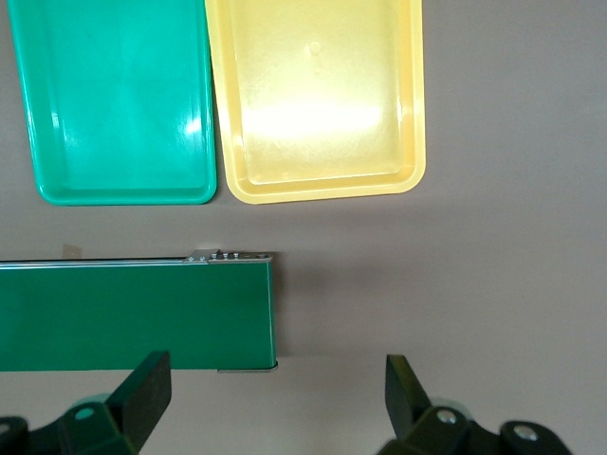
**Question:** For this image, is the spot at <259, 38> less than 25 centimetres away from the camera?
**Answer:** no

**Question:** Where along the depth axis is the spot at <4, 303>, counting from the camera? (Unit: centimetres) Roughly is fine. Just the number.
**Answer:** 49

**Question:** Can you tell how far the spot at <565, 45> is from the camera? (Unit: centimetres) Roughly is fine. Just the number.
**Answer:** 47

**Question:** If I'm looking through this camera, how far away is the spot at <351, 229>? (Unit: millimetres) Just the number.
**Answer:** 528

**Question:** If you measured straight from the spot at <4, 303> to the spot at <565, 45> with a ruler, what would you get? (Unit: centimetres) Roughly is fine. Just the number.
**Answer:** 82

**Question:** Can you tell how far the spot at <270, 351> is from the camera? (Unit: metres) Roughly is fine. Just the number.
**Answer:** 0.49

